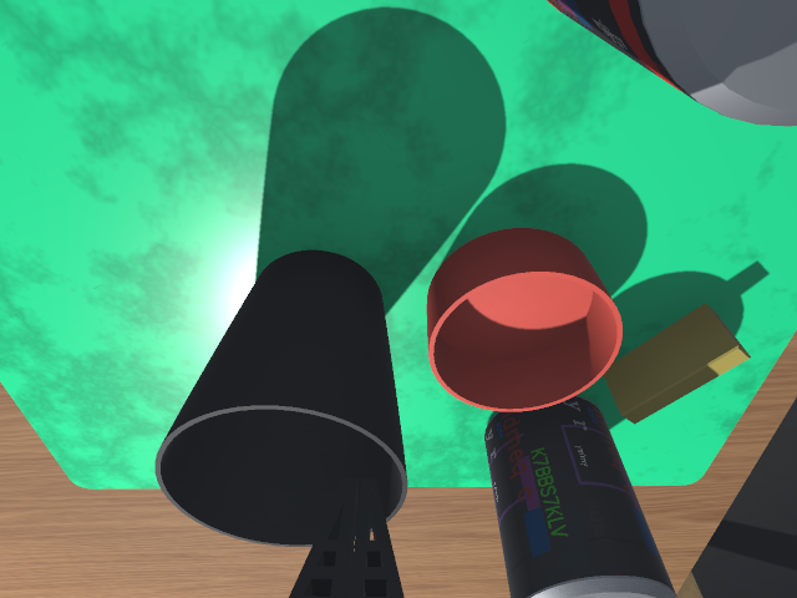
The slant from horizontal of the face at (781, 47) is 0°.
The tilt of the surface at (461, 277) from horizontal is 89°.
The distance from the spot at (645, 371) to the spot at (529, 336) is 62 mm.
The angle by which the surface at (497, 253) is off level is 88°.
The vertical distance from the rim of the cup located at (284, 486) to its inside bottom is 94 mm.
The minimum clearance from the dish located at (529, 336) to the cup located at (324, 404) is 17 mm.
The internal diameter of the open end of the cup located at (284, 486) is 83 mm.
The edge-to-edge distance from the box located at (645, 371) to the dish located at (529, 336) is 34 mm.
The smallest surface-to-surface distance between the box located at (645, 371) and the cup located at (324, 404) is 126 mm.
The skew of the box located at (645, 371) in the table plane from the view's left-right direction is 50°.
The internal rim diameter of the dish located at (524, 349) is 81 mm.
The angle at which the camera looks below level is 52°.
